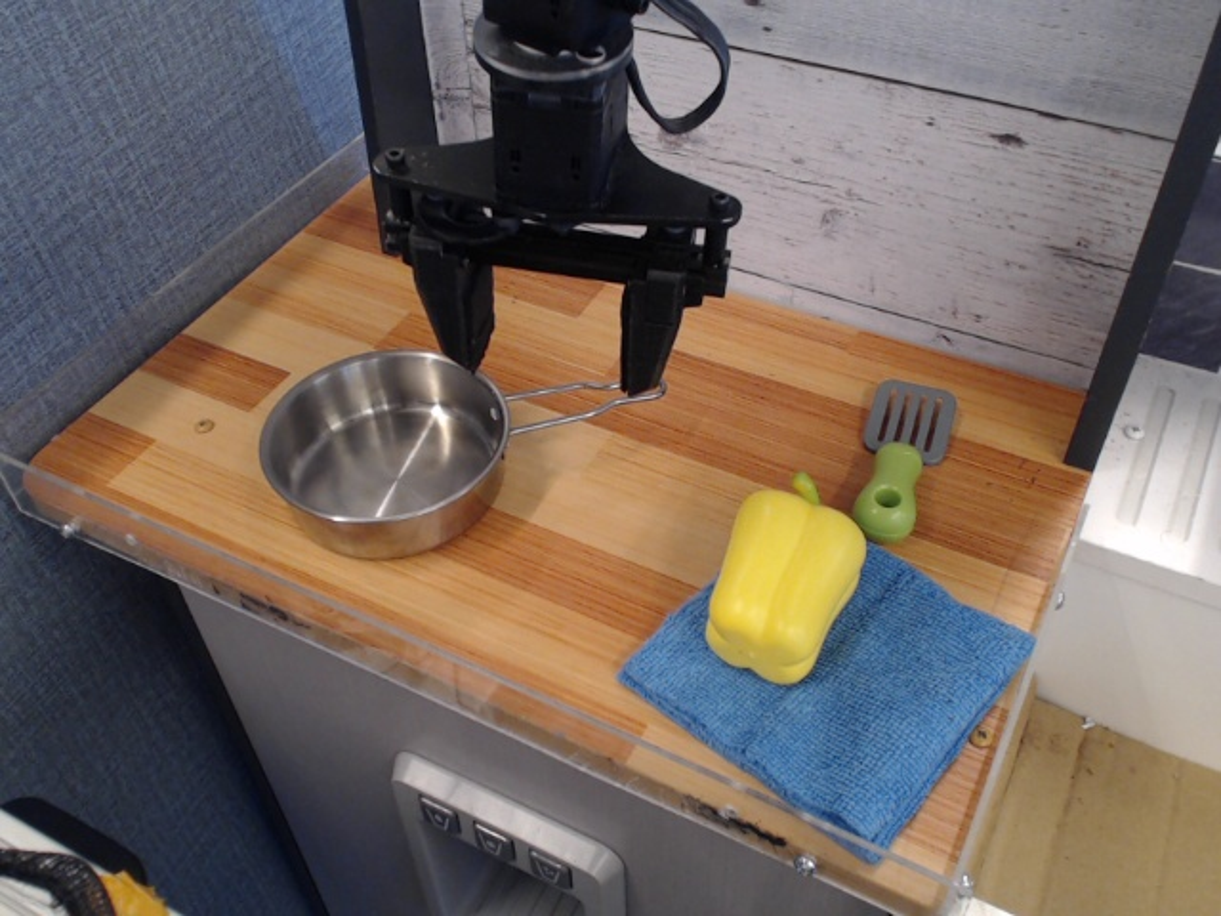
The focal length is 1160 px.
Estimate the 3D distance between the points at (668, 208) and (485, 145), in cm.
5.9
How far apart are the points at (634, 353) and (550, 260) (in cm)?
3.7
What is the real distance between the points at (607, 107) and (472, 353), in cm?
9.5
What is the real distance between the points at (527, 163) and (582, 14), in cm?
4.6
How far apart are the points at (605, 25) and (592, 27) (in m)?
0.006
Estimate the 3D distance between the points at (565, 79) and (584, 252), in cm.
6.2
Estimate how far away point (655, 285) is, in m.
0.320
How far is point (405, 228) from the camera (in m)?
0.335
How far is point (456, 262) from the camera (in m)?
0.328
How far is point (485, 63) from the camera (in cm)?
28.0
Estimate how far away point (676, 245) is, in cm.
32.0
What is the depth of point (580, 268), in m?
0.333
